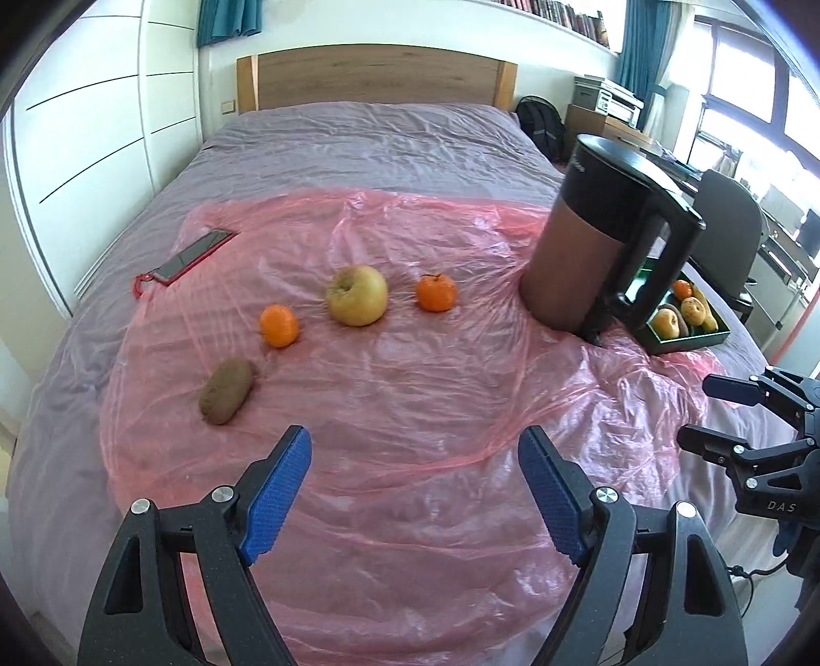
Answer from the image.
(1) width of the mandarin at pixel (436,292)? Report lengths in millimetres. Roughly is fine. Digits only.
Solution: 49
(2) Who's farther from the camera here, the yellow apple at pixel (357,295) or the kiwi at pixel (226,392)?
Solution: yellow apple
(3) For my depth test, please say which of the red case at pixel (190,256) and the pink plastic sheet at pixel (410,390) is the farther object.
Solution: red case
(4) Which object lies further away from the lens, the purple bed at pixel (369,139) or the mandarin at pixel (436,292)?
Solution: purple bed
